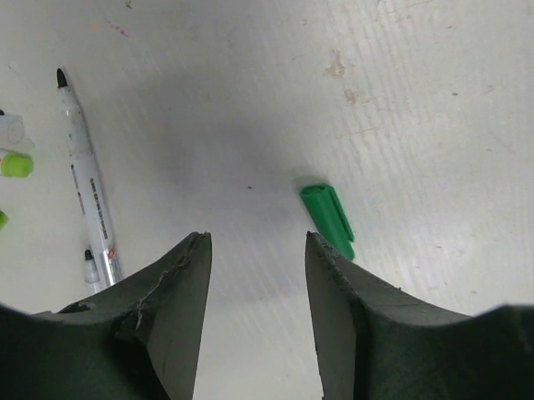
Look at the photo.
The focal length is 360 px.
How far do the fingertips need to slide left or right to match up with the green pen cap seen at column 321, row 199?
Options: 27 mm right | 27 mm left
27 mm right
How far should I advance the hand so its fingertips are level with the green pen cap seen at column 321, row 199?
17 mm
